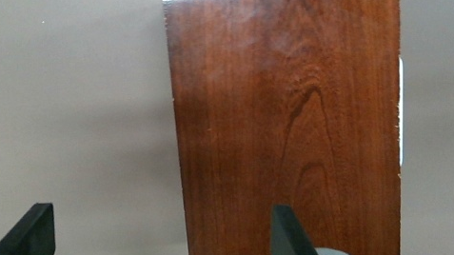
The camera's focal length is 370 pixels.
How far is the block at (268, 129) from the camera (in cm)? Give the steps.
Physical size ≈ 25.2 cm
Opposite edges: (177, 139), (398, 117)
Size in pixels = √((398 - 177)² + (139 - 117)²) = 222 px
Distance = focal length × physical size / size in pixels = 370 × 25.2 / 222 = 42.0 cm
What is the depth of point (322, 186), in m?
0.427
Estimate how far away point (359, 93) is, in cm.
41.1
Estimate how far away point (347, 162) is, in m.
0.423
